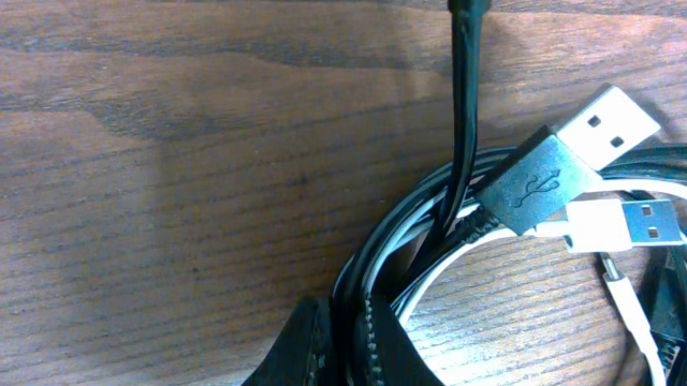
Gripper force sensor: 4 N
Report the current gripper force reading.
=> The gripper force sensor reads 4 N.
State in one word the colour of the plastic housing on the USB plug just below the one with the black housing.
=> White
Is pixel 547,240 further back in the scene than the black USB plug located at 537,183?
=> yes
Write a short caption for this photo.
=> Gripper holding bundled USB cables
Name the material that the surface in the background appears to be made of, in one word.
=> Wood
